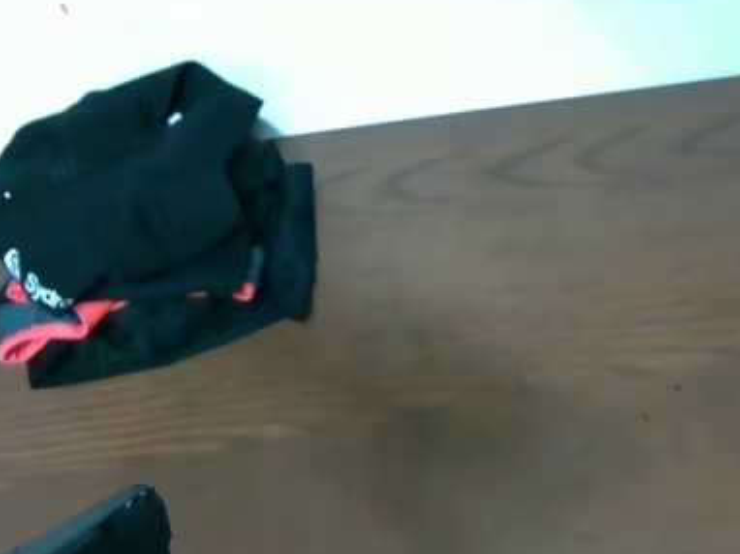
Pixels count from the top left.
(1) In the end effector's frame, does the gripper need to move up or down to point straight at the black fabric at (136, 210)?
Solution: down
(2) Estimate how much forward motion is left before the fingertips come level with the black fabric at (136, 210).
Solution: roughly 34.7cm
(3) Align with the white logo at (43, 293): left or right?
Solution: left
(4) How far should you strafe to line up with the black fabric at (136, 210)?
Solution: left: 22.2cm
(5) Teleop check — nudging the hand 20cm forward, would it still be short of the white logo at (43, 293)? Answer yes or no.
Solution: yes
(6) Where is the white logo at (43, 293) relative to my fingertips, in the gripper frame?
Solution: left: 27.4cm / down: 11.3cm / forward: 30.2cm
